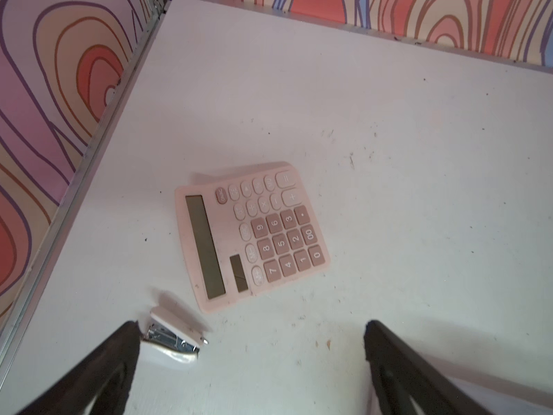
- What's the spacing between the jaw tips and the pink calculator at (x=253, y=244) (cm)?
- 14.5 centimeters
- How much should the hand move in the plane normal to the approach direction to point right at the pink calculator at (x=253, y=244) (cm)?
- right: 0.4 centimeters and down: 5.4 centimeters
